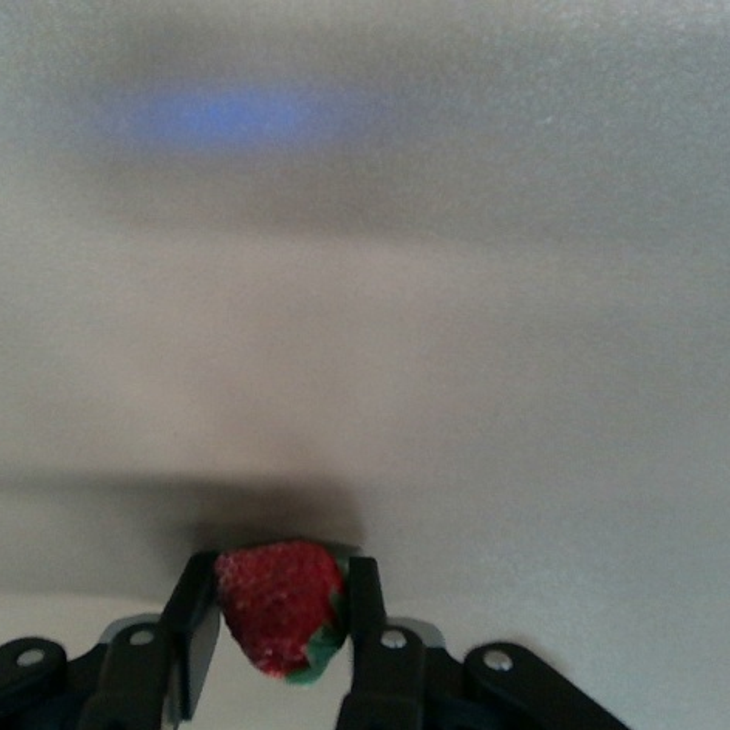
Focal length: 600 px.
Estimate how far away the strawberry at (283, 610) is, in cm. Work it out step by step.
True span ≈ 3.0 cm
Opposite edges: (275, 543), (292, 681)
Span in the image = √((292 - 275)² + (681 - 543)²) = 139 px
Depth = focal length × true span / span in the image = 600 × 3.0 / 139 = 12.9 cm
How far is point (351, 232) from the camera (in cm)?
11.3
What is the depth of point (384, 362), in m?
0.128
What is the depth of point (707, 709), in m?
0.200
